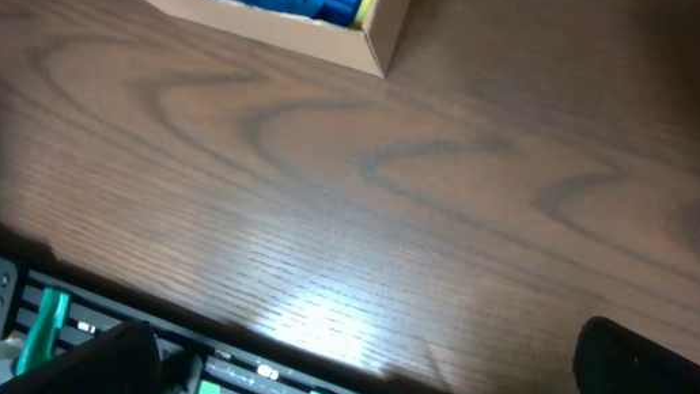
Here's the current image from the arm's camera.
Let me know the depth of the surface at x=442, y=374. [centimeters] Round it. 33 cm
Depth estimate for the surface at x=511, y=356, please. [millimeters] 324 mm
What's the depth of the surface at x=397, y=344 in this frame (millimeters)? 338 mm
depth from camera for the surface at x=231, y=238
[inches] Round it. 14 in
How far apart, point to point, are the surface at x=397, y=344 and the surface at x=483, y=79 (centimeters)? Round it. 21 cm
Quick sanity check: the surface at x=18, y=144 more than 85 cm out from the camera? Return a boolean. false
